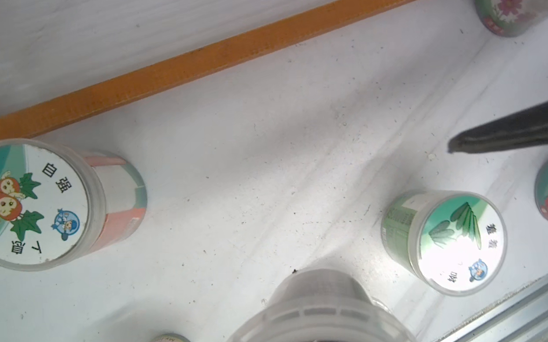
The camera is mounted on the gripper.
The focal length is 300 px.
The camera sees the spot at pixel (x=59, y=197) at a depth of 21.7 cm.
Measured from the camera, the spot at pixel (x=494, y=143) is 10.9 cm away.
From the viewpoint of this photo, the spot at pixel (x=306, y=224) is 30.3 cm away.
